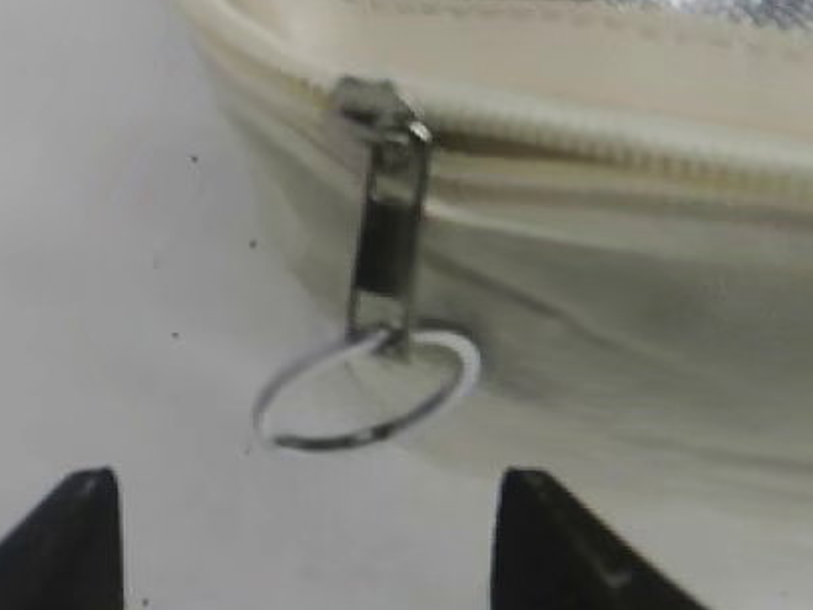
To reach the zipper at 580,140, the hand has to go right.
